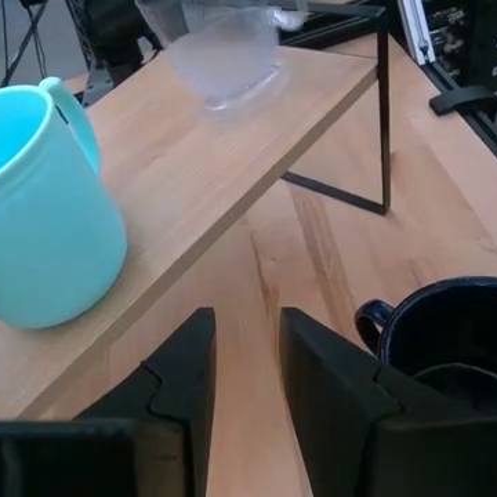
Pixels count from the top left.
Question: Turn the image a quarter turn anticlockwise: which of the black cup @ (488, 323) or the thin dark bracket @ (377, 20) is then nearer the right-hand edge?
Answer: The black cup

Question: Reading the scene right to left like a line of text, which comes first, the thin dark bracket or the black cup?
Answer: The black cup

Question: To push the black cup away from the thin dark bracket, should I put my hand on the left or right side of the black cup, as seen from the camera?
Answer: Left

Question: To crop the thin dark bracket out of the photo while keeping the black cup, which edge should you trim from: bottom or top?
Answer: Top

